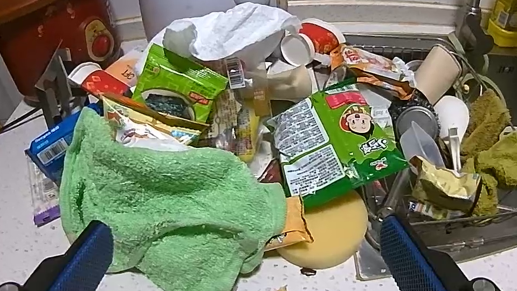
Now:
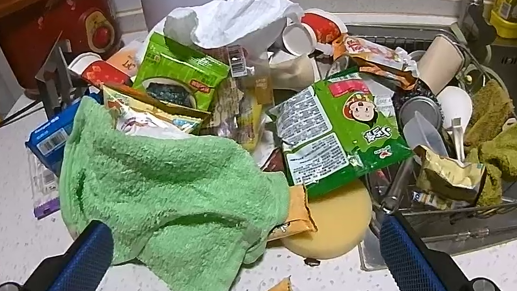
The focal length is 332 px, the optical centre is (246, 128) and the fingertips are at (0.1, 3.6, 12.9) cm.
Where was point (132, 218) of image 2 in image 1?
[131, 228]
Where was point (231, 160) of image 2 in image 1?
[229, 171]
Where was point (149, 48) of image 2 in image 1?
[148, 59]
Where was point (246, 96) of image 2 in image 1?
[244, 108]
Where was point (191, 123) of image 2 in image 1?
[189, 135]
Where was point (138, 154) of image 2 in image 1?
[137, 166]
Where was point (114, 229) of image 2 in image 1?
[114, 236]
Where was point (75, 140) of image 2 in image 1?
[75, 150]
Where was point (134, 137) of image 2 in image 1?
[133, 149]
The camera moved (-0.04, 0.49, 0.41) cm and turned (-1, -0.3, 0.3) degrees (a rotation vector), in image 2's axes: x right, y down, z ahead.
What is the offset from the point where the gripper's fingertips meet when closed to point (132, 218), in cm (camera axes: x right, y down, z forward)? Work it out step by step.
Match in image 1: (131, 228)
Lens distortion: too large to triangulate
Depth by eye ≈ 22.3 cm
Right of the camera ≈ -8.2 cm
Down from the camera ≈ 6.4 cm
From the fingertips = (right, down, depth) − fingertips = (-8.2, 6.4, 22.3) − (0.1, 3.6, 12.9) = (-8.3, 2.8, 9.4) cm
Would the fingertips close on that exact spot? no
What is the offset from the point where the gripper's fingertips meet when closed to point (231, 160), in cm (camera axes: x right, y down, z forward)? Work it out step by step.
Match in image 1: (229, 171)
Lens distortion: small
Without the rotation = (229, 171) rotated by (1, 0.3, -0.3) degrees = (231, 165)
Parallax in y = 165 − 160 = 5 px, too small to triangulate
Depth by eye ≈ 24.9 cm
Right of the camera = (x − centre x) × depth ÷ focal length = (231 − 246) × 24.9 ÷ 332 = -1.1 cm
Down from the camera = (y − centre y) × depth ÷ focal length = (160 − 128) × 24.9 ÷ 332 = 2.4 cm
From the fingertips = (right, down, depth) − fingertips = (-1.1, 2.4, 24.9) − (0.1, 3.6, 12.9) = (-1.2, -1.2, 12.0) cm
Would the fingertips close on that exact spot? no
